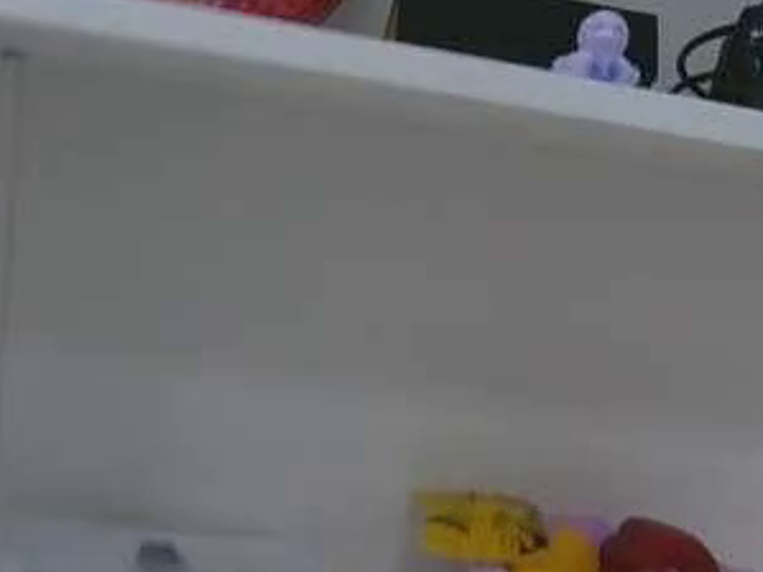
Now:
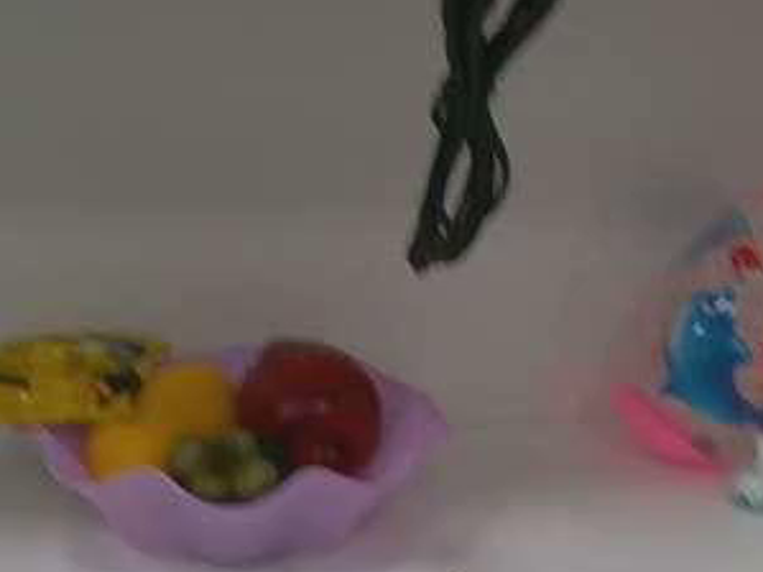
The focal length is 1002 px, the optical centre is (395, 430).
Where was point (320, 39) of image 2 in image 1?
[687, 296]
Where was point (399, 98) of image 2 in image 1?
[736, 343]
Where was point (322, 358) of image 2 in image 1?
[679, 538]
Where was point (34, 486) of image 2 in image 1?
out of view
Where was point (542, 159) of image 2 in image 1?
out of view
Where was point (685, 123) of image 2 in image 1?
out of view
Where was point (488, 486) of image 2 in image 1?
out of view
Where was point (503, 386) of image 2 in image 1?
out of view
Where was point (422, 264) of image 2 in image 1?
out of view
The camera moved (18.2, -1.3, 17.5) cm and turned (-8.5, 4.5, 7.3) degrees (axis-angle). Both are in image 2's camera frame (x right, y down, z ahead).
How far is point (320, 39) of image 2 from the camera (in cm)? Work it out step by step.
Same point in image 1: (687, 296)
Lens distortion: small
Corrected for the turn = (687, 296) rotated by (8.5, -4.5, -7.3) degrees = (583, 113)
Shift in x = 583 - 320 = 263 px
Pixels from centre = 583 - 395 = 188 px
Depth = (focal length * move right - pixels from centre * move ahead) / shift = (1002 * 18.2 - 188 * 17.5) / 263 = (18236.4 - 3290) / 263 = 14946.4 / 263 = 56.8 cm
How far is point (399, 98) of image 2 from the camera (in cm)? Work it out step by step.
Same point in image 1: (736, 343)
Lens distortion: small
Corrected for the turn = (736, 343) rotated by (8.5, -4.5, -7.3) degrees = (635, 156)
Shift in x = 635 - 399 = 236 px
Pixels from centre = 635 - 395 = 240 px
Depth = (focal length * move right - pixels from centre * move ahead) / shift = (1002 * 18.2 - 240 * 17.5) / 236 = (18236.4 - 4200) / 236 = 14036.4 / 236 = 59.5 cm
